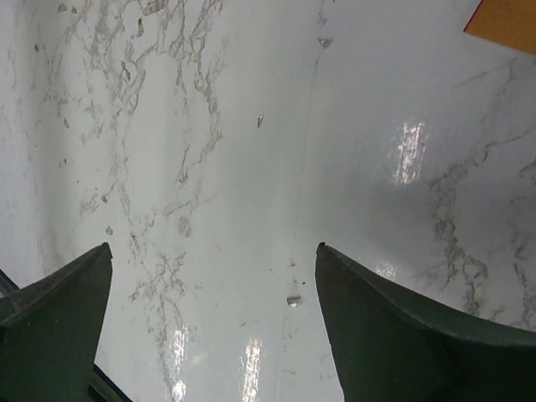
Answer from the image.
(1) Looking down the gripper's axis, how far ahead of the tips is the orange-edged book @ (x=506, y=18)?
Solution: About 1.4 inches
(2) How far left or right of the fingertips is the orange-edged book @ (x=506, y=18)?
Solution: Right: 3.5 inches
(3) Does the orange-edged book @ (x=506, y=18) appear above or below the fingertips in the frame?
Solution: Above
